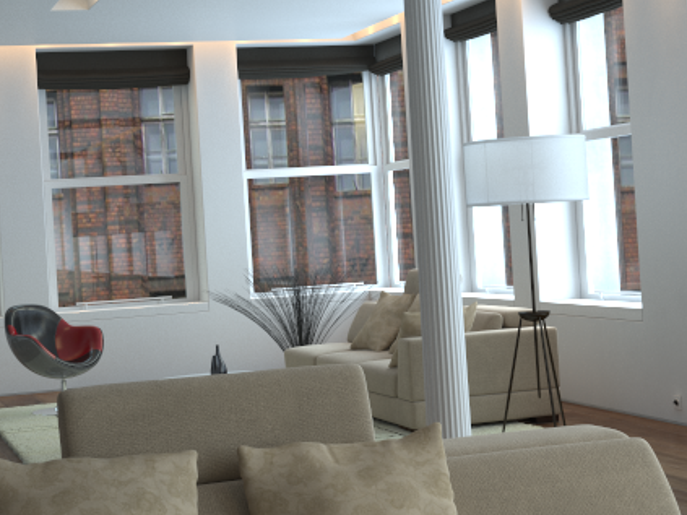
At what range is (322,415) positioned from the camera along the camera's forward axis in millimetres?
3636

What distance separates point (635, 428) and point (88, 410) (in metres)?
5.72

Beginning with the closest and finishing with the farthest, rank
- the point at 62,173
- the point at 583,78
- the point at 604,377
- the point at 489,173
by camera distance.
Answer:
the point at 489,173
the point at 604,377
the point at 583,78
the point at 62,173

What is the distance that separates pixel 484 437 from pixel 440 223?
210cm

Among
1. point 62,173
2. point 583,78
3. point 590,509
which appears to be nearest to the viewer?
point 590,509

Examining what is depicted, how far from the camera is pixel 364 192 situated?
13774mm

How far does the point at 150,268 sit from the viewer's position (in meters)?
13.1

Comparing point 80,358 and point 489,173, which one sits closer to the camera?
point 489,173

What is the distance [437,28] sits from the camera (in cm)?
598

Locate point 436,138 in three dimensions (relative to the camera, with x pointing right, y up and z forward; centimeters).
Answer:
(38, 49, 597)

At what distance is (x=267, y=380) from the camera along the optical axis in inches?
143

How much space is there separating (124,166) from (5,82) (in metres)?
1.37

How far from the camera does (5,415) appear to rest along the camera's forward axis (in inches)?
424

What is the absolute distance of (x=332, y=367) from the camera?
3700mm

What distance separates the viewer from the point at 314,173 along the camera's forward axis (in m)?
13.6

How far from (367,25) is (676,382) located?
4900mm

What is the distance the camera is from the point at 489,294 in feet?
37.7

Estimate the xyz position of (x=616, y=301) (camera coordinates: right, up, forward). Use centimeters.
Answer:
(183, -29, 981)

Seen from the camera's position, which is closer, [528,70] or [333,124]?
[528,70]

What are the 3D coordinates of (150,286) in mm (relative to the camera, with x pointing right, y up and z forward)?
(-1766, -266, 13082)

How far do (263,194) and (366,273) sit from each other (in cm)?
126

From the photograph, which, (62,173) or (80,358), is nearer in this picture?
(80,358)

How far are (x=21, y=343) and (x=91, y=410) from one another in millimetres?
7275
